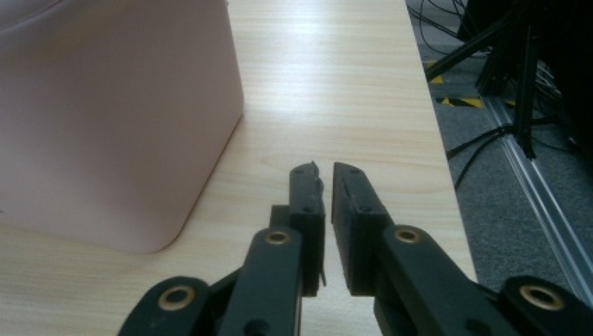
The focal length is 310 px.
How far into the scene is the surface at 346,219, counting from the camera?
8.2 centimeters
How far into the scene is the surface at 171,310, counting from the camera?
5.1 centimeters
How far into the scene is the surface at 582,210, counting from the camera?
86.1 centimeters
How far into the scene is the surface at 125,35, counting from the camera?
11.2 centimeters
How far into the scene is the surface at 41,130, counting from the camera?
10.4 centimeters
